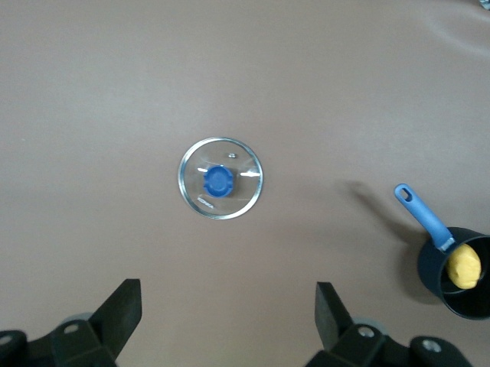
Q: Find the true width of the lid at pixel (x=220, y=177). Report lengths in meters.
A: 0.173 meters
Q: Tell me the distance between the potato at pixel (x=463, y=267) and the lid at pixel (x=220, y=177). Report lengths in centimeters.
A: 49.6 centimeters
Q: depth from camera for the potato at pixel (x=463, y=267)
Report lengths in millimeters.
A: 561 millimeters
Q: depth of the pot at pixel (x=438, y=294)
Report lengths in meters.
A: 0.581 meters
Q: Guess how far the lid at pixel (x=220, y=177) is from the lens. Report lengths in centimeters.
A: 56.6 centimeters
